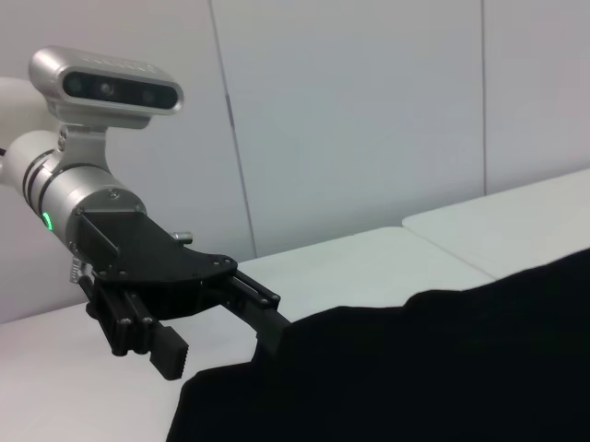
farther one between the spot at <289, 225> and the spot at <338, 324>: the spot at <289, 225>
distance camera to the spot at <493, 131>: 87.6 cm
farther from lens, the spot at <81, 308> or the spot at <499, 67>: the spot at <499, 67>
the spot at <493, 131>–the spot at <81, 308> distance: 65.1 cm
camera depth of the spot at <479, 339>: 51.8 cm
